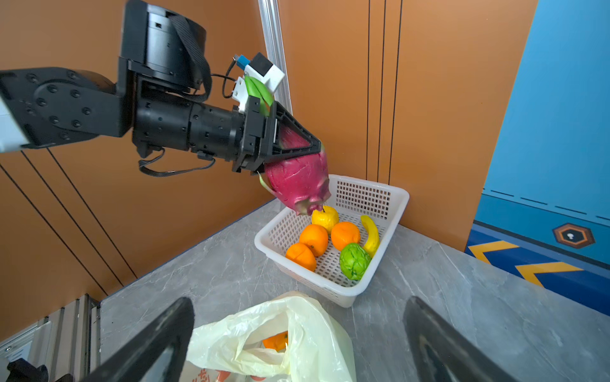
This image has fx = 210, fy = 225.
Lateral offset direction of the orange at pixel (314, 235) relative to the TCP: left or right? Format: JSON Answer: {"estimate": "right"}
How far ahead of the fingertips, in the direction they point, is the orange at pixel (314, 235) in cm? Format: JSON Answer: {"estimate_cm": 36.6}
Is the dragon fruit at pixel (297, 177) beyond where the jaws end up after a 30 centimeters advance along their pointing direction? Format: JSON Answer: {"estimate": false}
Which side of the fingers is the green fruit at pixel (354, 259) on, and how far over in cm? Format: JSON Positive means right. Answer: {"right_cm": 11.8}
In gripper-forward terms, how far away is the green fruit at pixel (354, 259) from the tips in cm? Format: JSON Answer: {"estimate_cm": 28.3}
